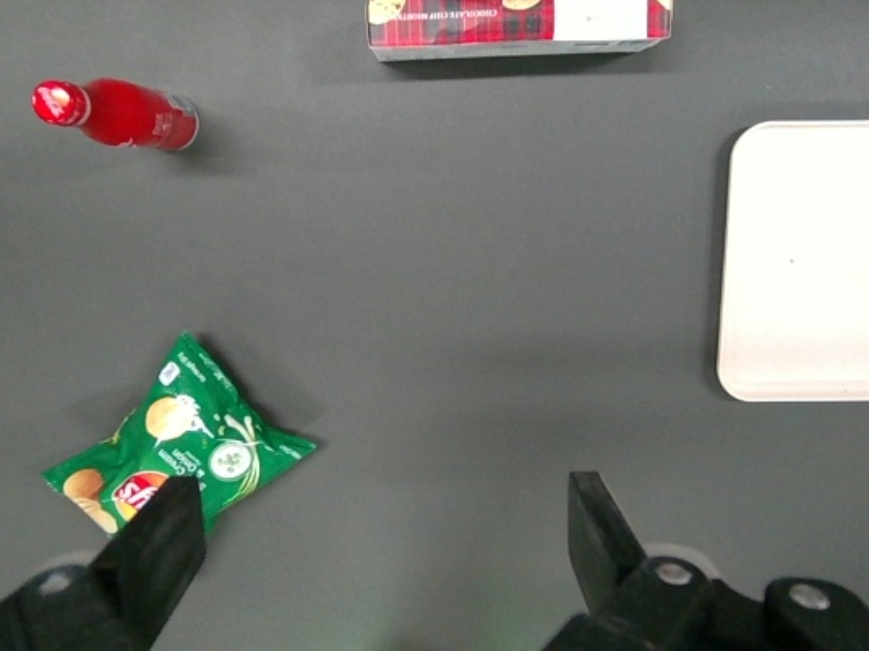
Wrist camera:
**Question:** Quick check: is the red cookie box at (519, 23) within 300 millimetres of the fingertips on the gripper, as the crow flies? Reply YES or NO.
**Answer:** NO

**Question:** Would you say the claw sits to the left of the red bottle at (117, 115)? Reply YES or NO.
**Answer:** NO

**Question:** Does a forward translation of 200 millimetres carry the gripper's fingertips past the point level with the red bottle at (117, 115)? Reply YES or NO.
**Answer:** NO

